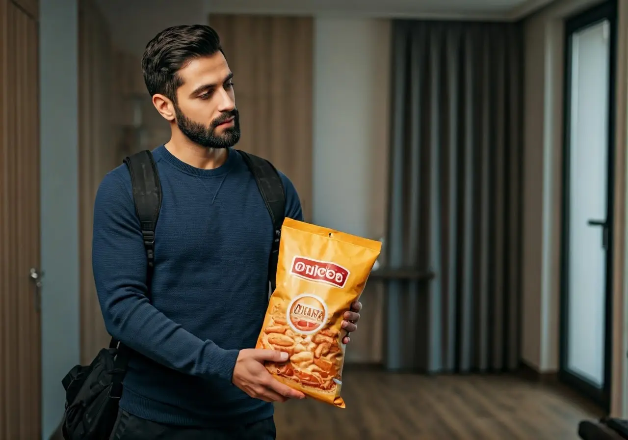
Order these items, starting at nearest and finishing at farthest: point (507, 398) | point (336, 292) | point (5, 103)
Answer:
point (336, 292), point (5, 103), point (507, 398)

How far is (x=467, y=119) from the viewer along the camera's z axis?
4.73 metres

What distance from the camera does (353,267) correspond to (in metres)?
1.28

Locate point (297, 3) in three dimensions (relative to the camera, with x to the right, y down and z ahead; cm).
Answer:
(-12, -152, 448)

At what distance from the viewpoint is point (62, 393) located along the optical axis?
11.6ft

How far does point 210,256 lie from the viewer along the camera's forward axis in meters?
1.35

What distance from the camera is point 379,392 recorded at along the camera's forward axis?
4262mm

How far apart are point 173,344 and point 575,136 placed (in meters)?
3.83

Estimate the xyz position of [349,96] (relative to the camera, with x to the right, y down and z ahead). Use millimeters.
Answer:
(275, -958, 4914)

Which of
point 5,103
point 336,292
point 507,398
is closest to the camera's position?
point 336,292

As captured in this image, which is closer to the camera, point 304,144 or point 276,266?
point 276,266

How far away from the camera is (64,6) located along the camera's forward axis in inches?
135

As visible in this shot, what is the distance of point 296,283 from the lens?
1.28 m

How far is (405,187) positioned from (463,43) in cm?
116

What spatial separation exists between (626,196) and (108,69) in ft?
10.5

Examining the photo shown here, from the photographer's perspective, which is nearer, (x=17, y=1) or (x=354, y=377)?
(x=17, y=1)

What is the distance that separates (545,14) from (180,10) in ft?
8.25

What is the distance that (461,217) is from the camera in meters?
4.79

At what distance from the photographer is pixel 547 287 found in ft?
14.8

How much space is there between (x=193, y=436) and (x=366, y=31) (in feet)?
13.3

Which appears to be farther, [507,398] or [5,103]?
[507,398]

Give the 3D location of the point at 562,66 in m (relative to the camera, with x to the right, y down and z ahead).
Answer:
(1.73, -1.07, 4.43)

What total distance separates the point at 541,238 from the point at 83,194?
10.1 ft
